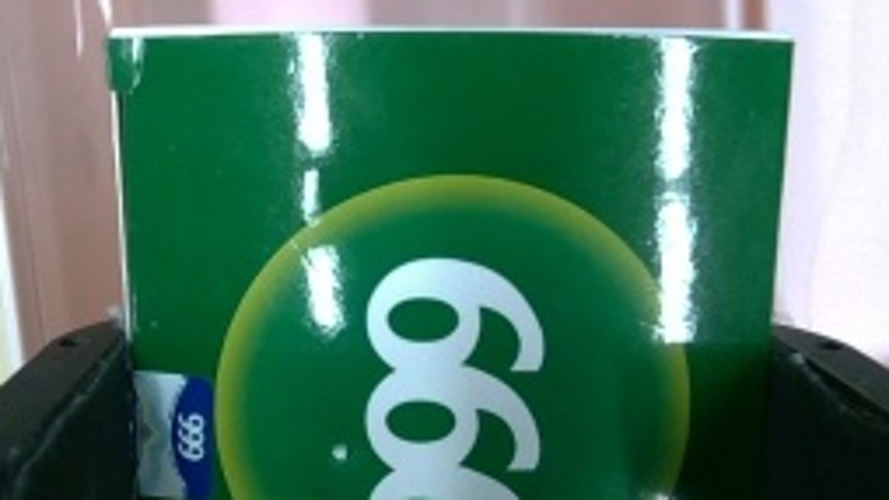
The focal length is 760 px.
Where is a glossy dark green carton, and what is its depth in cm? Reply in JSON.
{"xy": [453, 215], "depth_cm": 8.1}
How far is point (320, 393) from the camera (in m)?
0.084
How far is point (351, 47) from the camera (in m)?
0.078
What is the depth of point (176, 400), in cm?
8.7
